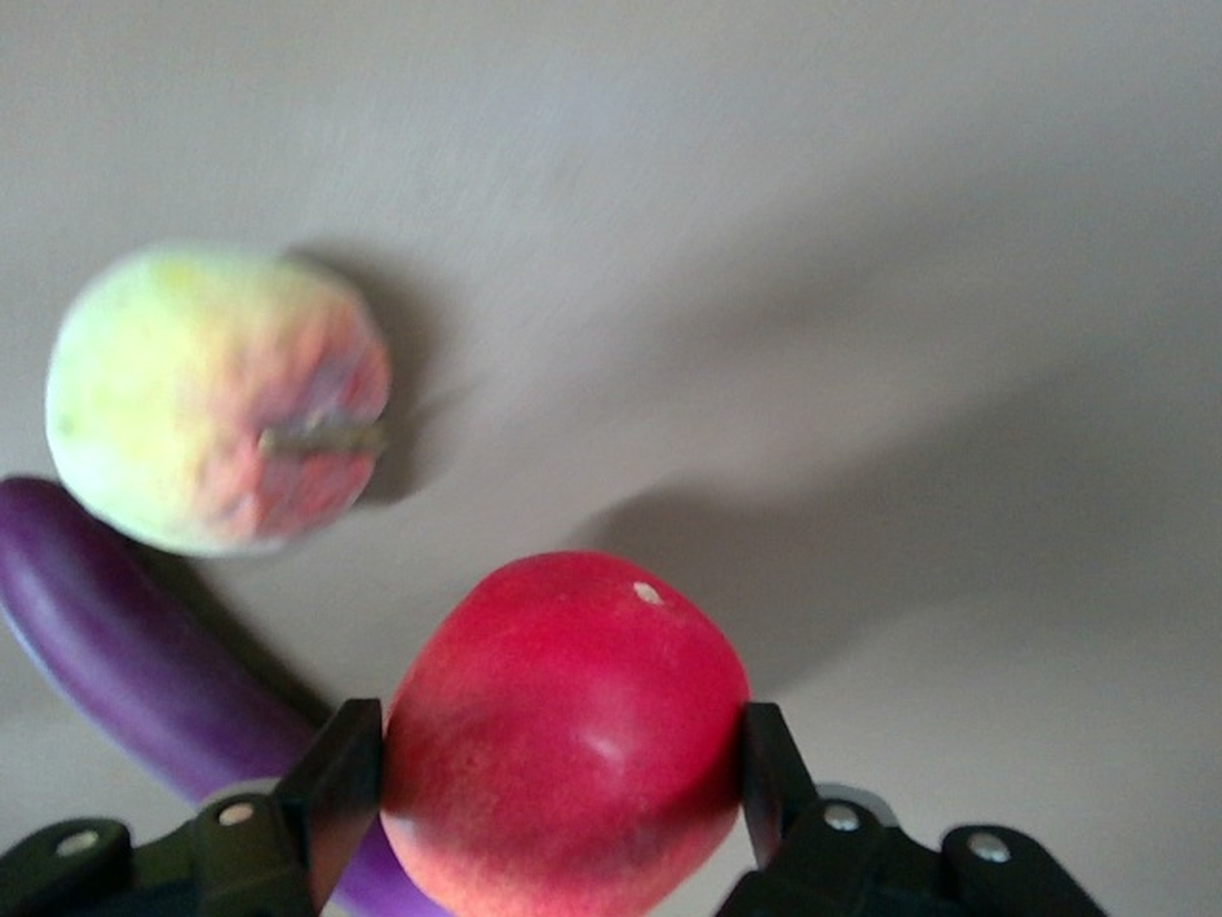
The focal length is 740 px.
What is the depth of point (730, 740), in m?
0.143
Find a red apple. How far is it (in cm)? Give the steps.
Position in the image: (566, 738)
Edge pixels: (388, 734), (736, 734)
Size in the image = 736 - 388 = 348 px
Actual size ≈ 6.7 cm
Distance = focal length · actual size / size in the image = 740 · 6.7 / 348 = 14.2 cm
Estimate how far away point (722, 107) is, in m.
0.190
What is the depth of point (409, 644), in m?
0.247
